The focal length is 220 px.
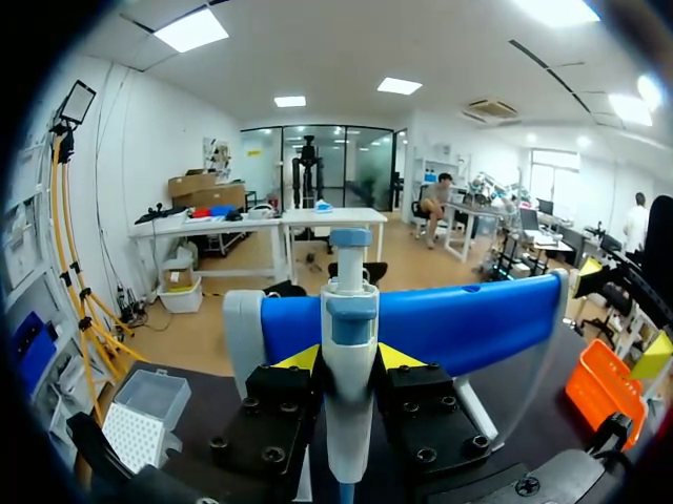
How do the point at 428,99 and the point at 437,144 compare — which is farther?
the point at 437,144

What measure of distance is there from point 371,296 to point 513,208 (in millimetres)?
2877

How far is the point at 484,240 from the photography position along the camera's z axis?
12.717 ft

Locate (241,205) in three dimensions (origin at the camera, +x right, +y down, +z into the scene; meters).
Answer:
(-1.655, -0.904, 3.130)

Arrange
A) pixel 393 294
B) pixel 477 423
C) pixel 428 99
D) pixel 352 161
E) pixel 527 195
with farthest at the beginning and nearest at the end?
pixel 352 161 → pixel 428 99 → pixel 527 195 → pixel 477 423 → pixel 393 294

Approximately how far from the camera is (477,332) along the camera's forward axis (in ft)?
0.449

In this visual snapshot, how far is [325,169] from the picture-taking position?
5.287 m

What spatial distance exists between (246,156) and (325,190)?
2.316 meters

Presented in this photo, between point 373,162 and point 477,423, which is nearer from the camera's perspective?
point 477,423

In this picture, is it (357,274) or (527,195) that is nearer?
(357,274)

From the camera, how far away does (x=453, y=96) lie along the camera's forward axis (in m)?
2.585

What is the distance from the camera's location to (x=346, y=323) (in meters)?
0.084

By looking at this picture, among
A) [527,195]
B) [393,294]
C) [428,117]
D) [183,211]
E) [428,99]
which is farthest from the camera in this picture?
[428,117]

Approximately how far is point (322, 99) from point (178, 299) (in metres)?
4.248

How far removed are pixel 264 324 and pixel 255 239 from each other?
368.2cm

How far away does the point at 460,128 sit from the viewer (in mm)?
3773

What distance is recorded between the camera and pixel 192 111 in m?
2.286

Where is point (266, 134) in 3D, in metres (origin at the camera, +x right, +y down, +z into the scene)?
(-2.068, -3.287, 4.769)

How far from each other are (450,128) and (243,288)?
483.1 cm

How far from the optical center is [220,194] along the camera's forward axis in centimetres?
244.9

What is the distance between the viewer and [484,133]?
12.590 ft

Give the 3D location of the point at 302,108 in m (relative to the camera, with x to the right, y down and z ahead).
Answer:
(-1.027, -3.525, 4.130)

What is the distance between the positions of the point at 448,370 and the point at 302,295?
58.21 inches
